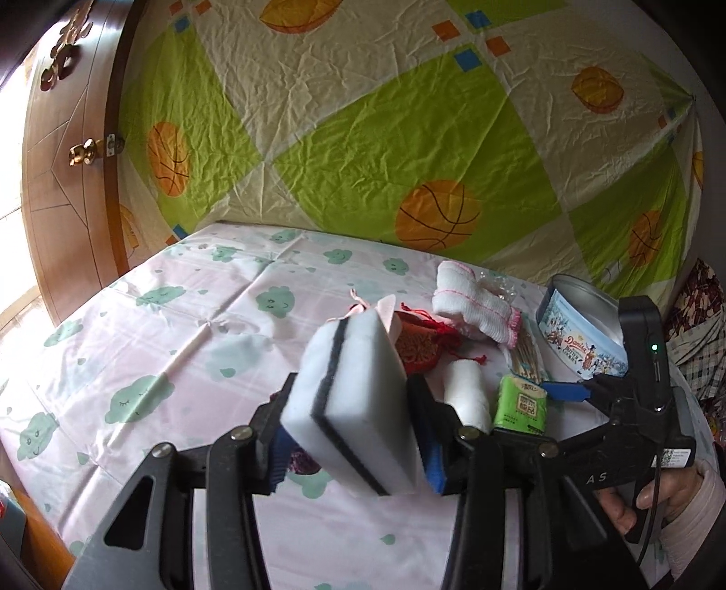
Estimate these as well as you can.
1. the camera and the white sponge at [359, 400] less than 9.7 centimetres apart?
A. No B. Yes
B
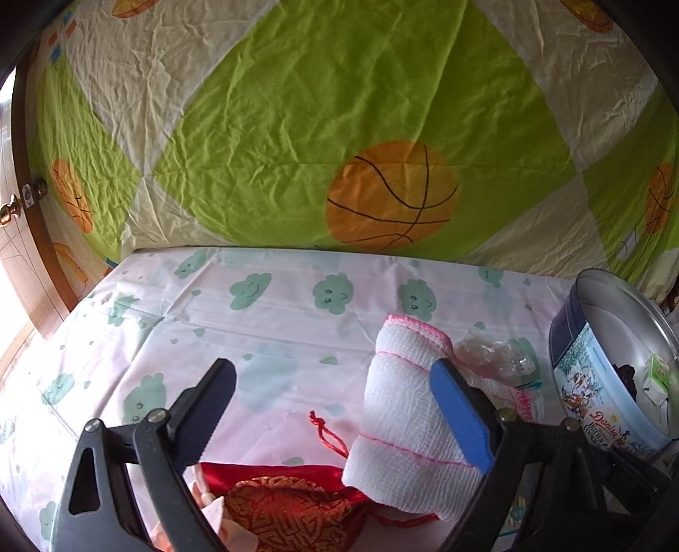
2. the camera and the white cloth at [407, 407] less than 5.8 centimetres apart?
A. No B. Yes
A
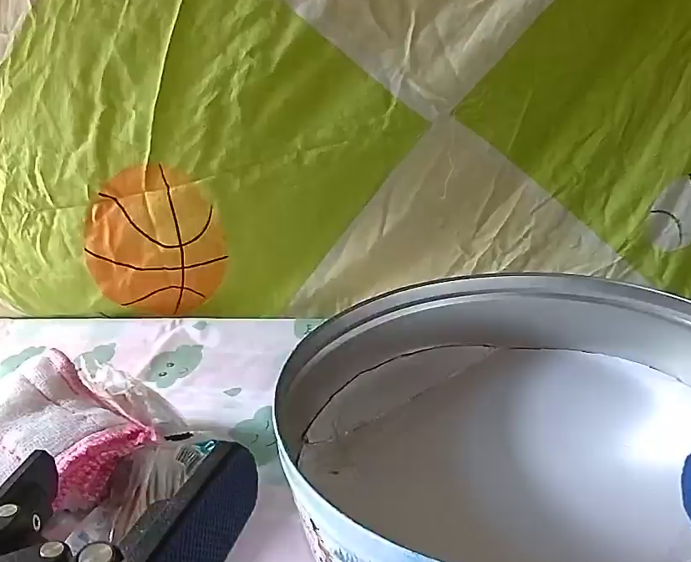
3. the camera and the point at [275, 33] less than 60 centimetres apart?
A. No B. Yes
B
